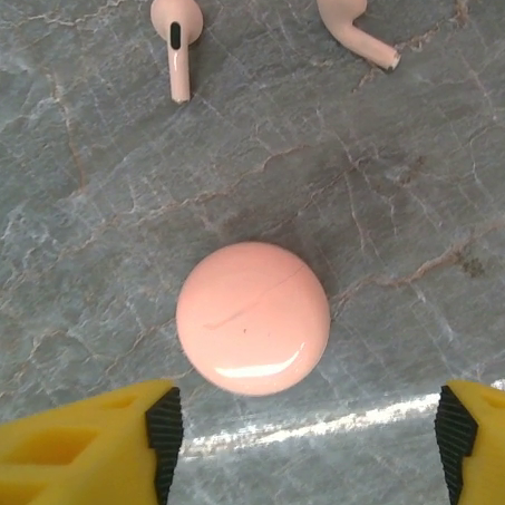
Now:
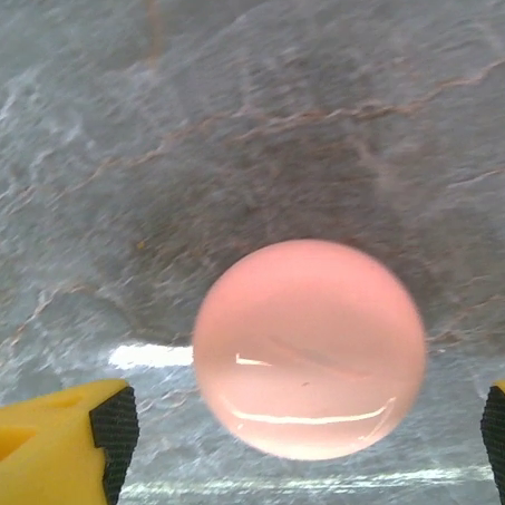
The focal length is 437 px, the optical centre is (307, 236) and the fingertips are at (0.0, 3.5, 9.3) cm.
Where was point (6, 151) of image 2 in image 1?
[9, 253]
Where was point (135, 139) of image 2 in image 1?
[78, 235]
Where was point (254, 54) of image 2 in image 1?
[134, 176]
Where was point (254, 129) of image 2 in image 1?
[142, 218]
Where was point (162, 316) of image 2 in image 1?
[106, 344]
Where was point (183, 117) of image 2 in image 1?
[102, 218]
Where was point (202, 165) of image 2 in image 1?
[116, 244]
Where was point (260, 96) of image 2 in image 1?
[142, 199]
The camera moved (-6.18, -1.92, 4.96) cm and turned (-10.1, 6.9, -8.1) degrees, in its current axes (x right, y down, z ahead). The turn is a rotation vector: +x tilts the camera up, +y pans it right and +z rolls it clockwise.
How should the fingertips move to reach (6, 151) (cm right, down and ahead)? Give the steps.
In image 1: (9, 253)
Lens distortion: small
Without the rotation = (9, 253) rotated by (10.1, -6.9, 8.1) degrees = (-76, 122)
Shift in x = -76 − 6 = -82 px
Pixels from centre = -76 − 307 = -383 px
Depth = (focal length × move right − pixels from centre × move ahead) ÷ shift = (437 × (-6.18) − (-383) × 4.96) ÷ (-82) = (-2700.66 − (-1899.68)) ÷ (-82) = -800.98 ÷ (-82) = 9.8 cm
Right of the camera = (x − centre x) × depth ÷ focal length = (6 − 307) × 9.8 ÷ 437 = -6.8 cm
Down from the camera = (y − centre y) × depth ÷ focal length = (151 − 236) × 9.8 ÷ 437 = -1.9 cm
From the fingertips = (right, down, depth) − fingertips = (-6.8, -1.9, 9.8) − (0.0, 3.5, 9.3) = (-6.8, -5.4, 0.5) cm
Is that point where the fingertips would close? no
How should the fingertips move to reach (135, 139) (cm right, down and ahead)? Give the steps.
In image 1: (78, 235)
Lens distortion: small
Without the rotation = (78, 235) rotated by (10.1, -6.9, 8.1) degrees = (8, 114)
Shift in x = 8 − 135 = -127 px
Pixels from centre = 8 − 307 = -299 px
Depth = (focal length × move right − pixels from centre × move ahead) ÷ shift = (437 × (-6.18) − (-299) × 4.96) ÷ (-127) = (-2700.66 − (-1483.04)) ÷ (-127) = -1217.62 ÷ (-127) = 9.6 cm
Right of the camera = (x − centre x) × depth ÷ focal length = (135 − 307) × 9.6 ÷ 437 = -3.8 cm
Down from the camera = (y − centre y) × depth ÷ focal length = (139 − 236) × 9.6 ÷ 437 = -2.1 cm
From the fingertips = (right, down, depth) − fingertips = (-3.8, -2.1, 9.6) − (0.0, 3.5, 9.3) = (-3.8, -5.6, 0.3) cm
Is that point where the fingertips would close? no
